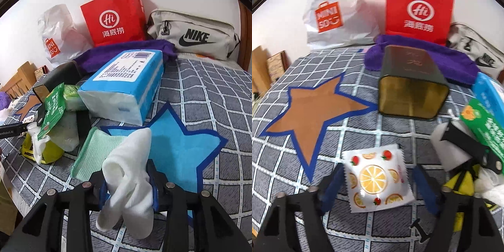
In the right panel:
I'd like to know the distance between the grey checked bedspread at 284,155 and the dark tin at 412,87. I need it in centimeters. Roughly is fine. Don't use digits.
Eighteen centimetres.
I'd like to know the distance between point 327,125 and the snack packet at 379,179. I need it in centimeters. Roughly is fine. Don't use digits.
Nine centimetres.
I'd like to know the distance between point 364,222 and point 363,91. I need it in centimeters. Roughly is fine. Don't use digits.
Seventeen centimetres.
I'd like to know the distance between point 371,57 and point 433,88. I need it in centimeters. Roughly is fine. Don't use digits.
Fourteen centimetres.
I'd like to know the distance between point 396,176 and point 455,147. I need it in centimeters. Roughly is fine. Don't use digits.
Seven centimetres.
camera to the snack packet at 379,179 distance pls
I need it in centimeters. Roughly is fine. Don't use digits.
Eleven centimetres.
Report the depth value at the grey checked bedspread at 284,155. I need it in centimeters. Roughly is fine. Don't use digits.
Twelve centimetres.
